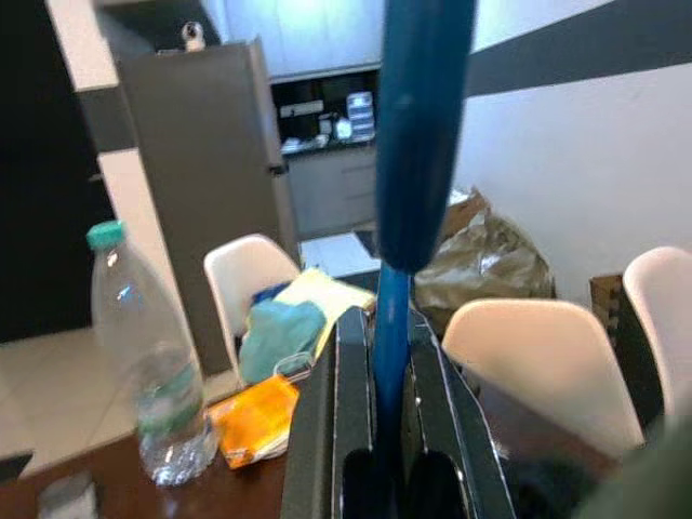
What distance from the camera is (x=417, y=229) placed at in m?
0.070

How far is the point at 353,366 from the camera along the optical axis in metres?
0.081

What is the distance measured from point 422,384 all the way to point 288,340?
3.181ft

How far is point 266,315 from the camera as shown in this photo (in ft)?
3.481

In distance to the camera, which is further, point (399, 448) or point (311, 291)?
point (311, 291)

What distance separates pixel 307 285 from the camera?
1.186 m

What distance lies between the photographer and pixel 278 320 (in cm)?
104.7

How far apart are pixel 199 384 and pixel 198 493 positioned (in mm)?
100

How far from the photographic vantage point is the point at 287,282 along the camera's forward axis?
118.9cm

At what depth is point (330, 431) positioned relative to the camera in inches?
2.74

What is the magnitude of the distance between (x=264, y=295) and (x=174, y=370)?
0.742m

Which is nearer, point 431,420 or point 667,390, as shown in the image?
point 431,420

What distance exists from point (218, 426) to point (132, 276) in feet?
0.692

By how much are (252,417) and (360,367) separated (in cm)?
45.9

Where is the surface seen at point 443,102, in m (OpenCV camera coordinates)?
(0.014, -0.023, 0.066)

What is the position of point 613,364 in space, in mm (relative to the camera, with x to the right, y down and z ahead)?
(382, 157, 628)

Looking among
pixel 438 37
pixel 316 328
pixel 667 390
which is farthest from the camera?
pixel 316 328

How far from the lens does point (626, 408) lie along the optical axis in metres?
0.604

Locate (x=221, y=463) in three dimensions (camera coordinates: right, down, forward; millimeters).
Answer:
(-131, 211, 445)

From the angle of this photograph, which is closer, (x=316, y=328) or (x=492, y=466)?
(x=492, y=466)

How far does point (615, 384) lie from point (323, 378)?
0.681 m

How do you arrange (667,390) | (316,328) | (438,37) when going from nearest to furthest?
1. (438,37)
2. (667,390)
3. (316,328)

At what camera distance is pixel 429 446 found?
0.067 m
